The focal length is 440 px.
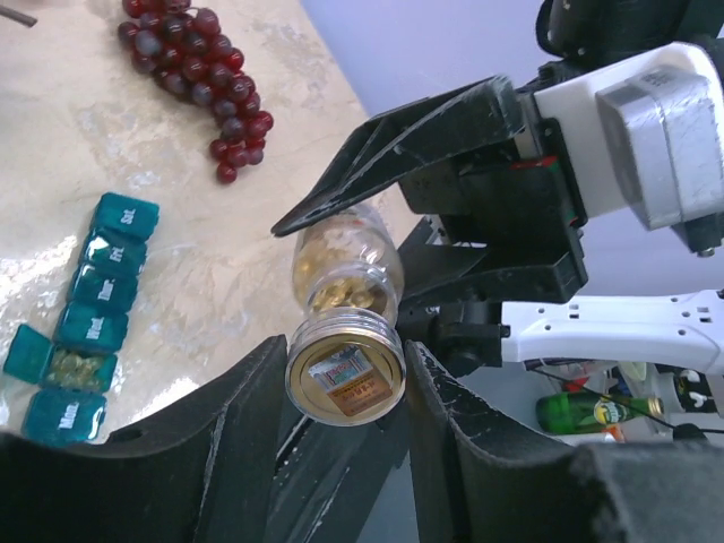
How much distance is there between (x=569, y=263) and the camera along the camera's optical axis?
7.48 inches

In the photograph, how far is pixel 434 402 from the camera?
0.298 ft

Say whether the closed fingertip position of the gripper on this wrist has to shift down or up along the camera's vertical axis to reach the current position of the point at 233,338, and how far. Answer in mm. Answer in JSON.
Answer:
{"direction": "down", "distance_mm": 33}

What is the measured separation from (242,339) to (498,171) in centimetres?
28.9

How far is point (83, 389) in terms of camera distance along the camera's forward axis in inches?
11.07

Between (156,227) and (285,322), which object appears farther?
(285,322)

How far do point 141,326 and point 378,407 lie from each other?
10.40 inches

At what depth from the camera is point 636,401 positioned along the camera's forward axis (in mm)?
676

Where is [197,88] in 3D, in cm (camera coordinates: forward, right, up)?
(38.9, -15.3, 16.6)

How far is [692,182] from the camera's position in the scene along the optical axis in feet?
0.42

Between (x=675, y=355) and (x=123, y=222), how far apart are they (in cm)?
47.5

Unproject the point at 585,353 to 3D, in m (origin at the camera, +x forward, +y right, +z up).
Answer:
(0.421, 0.208, -0.075)

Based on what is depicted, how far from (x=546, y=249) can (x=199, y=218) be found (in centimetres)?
31.3

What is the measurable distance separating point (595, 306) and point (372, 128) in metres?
0.31

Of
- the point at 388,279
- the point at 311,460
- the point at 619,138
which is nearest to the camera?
the point at 619,138

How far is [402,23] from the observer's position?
2.021 feet

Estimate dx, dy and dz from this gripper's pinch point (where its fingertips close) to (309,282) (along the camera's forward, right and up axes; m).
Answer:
(0.037, -0.017, 0.021)

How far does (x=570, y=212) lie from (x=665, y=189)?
0.183 feet

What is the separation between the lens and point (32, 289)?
0.29m

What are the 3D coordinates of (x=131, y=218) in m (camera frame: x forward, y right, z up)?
(0.325, -0.176, 0.042)

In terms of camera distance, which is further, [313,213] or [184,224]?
[184,224]

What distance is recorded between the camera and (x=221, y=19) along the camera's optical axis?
489mm

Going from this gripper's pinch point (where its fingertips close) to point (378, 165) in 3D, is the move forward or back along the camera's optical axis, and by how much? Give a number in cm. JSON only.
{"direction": "forward", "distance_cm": 4.3}

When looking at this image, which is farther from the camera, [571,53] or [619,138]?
[571,53]

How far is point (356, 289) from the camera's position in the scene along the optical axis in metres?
0.17

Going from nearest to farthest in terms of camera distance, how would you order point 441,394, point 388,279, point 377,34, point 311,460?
point 441,394 < point 388,279 < point 311,460 < point 377,34

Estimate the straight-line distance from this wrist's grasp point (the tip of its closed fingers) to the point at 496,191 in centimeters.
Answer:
10.4
